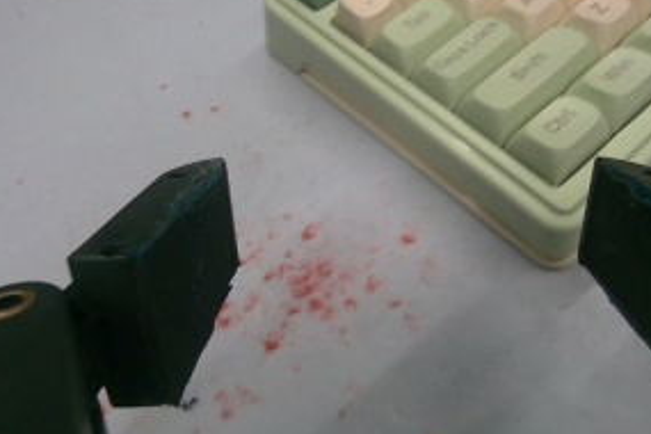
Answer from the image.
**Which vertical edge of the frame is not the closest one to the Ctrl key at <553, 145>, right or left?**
left

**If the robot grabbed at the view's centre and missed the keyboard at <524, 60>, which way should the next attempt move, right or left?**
right

